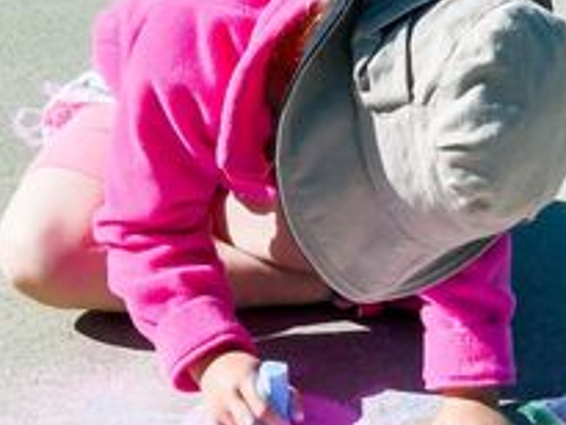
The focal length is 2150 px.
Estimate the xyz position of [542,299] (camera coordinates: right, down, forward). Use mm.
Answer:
(381, 128, 3179)

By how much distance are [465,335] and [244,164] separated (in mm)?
380

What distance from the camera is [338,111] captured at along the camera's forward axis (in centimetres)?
265

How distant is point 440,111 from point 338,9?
0.23 metres

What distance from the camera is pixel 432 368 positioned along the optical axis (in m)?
2.84

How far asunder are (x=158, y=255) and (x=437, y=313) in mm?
380

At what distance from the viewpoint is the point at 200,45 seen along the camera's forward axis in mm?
2787

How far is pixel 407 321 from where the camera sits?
3.13 metres

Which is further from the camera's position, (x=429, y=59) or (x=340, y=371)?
(x=340, y=371)

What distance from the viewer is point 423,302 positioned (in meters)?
2.99

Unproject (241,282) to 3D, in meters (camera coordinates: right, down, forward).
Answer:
(-0.06, 0.10, 3.10)

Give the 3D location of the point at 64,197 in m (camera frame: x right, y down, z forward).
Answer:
(-0.32, -0.02, 3.11)

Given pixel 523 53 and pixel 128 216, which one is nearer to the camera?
pixel 523 53

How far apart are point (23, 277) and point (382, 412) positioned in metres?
0.56

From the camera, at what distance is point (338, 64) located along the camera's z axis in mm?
2645

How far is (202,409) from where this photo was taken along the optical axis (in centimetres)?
288

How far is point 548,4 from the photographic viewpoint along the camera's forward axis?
2.83m

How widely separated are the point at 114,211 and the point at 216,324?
0.21m

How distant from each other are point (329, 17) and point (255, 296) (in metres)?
0.63

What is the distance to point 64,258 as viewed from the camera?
3051 mm
